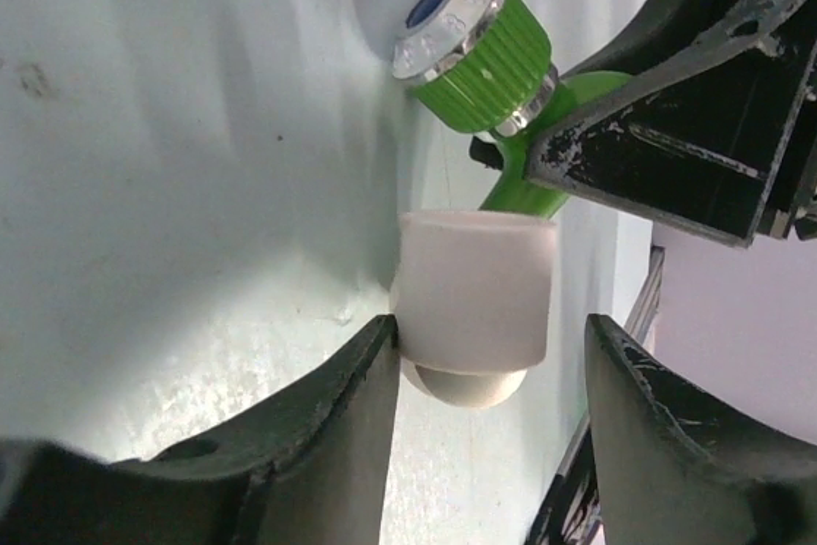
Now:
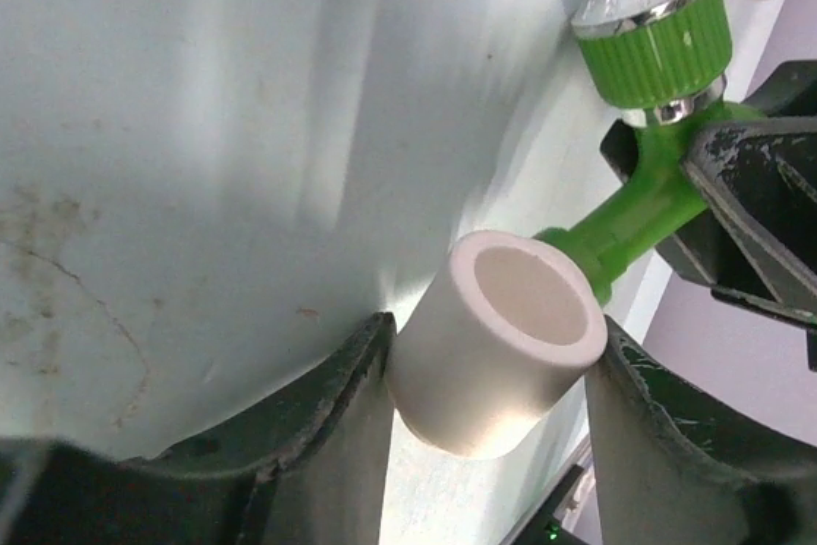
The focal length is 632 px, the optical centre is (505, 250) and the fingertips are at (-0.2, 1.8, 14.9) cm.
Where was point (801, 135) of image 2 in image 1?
[652, 95]
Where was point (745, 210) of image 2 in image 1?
[607, 192]
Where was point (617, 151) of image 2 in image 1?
[485, 157]
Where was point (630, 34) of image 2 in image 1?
[436, 82]
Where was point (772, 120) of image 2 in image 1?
[620, 88]
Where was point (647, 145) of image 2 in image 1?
[505, 153]
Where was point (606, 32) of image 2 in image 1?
[419, 82]
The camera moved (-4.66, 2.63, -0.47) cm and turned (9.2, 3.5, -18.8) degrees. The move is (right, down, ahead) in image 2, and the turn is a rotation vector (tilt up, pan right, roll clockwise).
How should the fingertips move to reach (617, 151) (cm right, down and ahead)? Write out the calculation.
Same point in image 1: (485, 157)
Lens distortion: small
Without the rotation = (485, 157) rotated by (-9.2, -3.5, 18.8) degrees = (462, 250)
Disparity in x = 462 − 617 = -155 px
Pixels from centre = 462 − 505 = -43 px
Depth = (focal length × move right − pixels from centre × move ahead) ÷ disparity = (632 × (-4.66) − (-43) × (-0.47)) ÷ (-155) = (-2945.12 − 20.21) ÷ (-155) = -2965.33 ÷ (-155) = 19.1 cm
Right of the camera = (x − centre x) × depth ÷ focal length = (617 − 505) × 19.1 ÷ 632 = 3.4 cm
Down from the camera = (y − centre y) × depth ÷ focal length = (151 − 250) × 19.1 ÷ 632 = -3.0 cm
From the fingertips = (right, down, depth) − fingertips = (3.4, -3.0, 19.1) − (-0.2, 1.8, 14.9) = (3.6, -4.8, 4.2) cm
If I closed now, would that point be between the fingertips? no
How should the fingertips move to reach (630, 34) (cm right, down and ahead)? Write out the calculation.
Same point in image 1: (436, 82)
Lens distortion: small
Without the rotation = (436, 82) rotated by (-9.2, -3.5, 18.8) degrees = (440, 166)
Disparity in x = 440 − 630 = -190 px
Pixels from centre = 440 − 505 = -65 px
Depth = (focal length × move right − pixels from centre × move ahead) ÷ disparity = (632 × (-4.66) − (-65) × (-0.47)) ÷ (-190) = (-2945.12 − 30.55) ÷ (-190) = -2975.67 ÷ (-190) = 15.7 cm
Right of the camera = (x − centre x) × depth ÷ focal length = (630 − 505) × 15.7 ÷ 632 = 3.1 cm
Down from the camera = (y − centre y) × depth ÷ focal length = (34 − 250) × 15.7 ÷ 632 = -5.4 cm
From the fingertips = (right, down, depth) − fingertips = (3.1, -5.4, 15.7) − (-0.2, 1.8, 14.9) = (3.3, -7.2, 0.8) cm
If I closed now, would that point be between the fingertips? no
